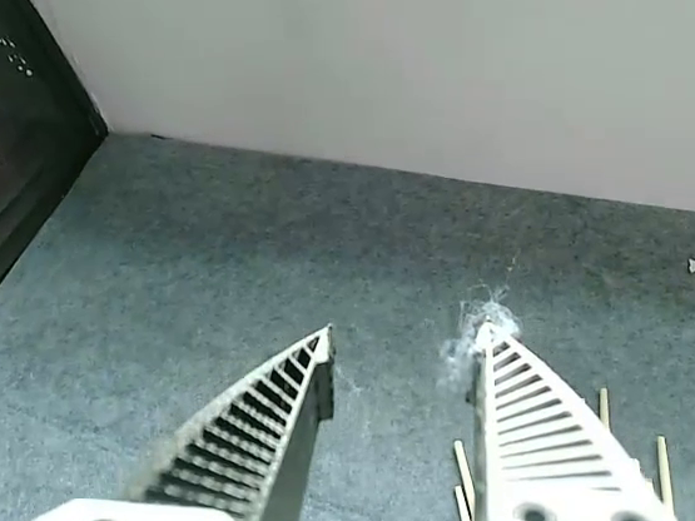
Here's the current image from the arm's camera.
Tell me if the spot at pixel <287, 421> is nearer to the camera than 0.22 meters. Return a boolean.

true

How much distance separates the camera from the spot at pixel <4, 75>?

~0.491 meters

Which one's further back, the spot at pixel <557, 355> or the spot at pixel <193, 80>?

the spot at pixel <193, 80>

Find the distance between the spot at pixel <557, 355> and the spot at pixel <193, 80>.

~0.388 meters

